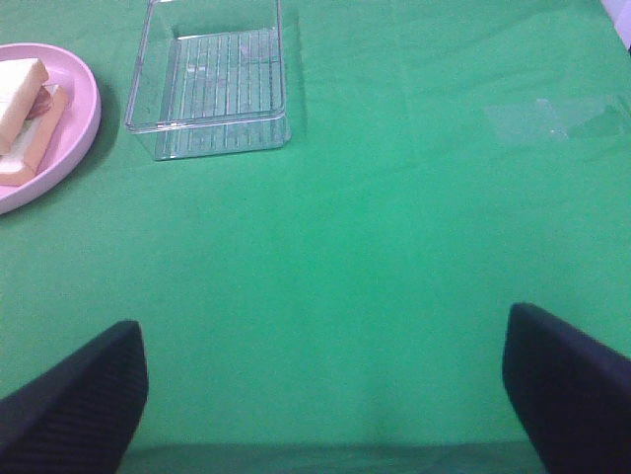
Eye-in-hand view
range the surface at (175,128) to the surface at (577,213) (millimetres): 321
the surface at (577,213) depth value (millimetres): 376
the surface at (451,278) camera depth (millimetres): 355
